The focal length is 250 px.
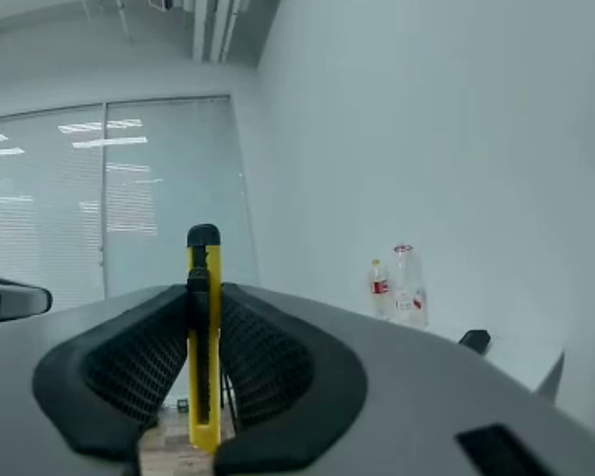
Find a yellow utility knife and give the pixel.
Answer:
(201, 340)

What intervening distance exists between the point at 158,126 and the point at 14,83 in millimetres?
1636

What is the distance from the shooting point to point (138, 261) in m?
1.581

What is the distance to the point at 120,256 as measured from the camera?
5.011ft

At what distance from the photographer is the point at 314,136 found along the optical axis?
1.386 meters

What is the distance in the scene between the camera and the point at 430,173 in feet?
2.628

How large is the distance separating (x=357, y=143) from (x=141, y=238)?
1527 mm

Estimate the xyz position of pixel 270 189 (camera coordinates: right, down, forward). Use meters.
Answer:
(-0.199, -0.372, 1.973)

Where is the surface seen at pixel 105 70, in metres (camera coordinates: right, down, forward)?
(-1.640, -1.431, 1.419)

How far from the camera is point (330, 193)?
1355 mm

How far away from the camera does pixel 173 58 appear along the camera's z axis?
1.682m

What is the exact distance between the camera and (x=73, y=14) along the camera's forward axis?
116.9cm

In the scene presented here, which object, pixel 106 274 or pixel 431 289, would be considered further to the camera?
pixel 106 274

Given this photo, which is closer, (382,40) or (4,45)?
(382,40)

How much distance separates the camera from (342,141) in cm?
117.2

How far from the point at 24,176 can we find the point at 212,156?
161.9cm

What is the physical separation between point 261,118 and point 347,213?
126.0 cm

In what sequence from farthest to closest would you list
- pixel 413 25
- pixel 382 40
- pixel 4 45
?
pixel 4 45 → pixel 382 40 → pixel 413 25
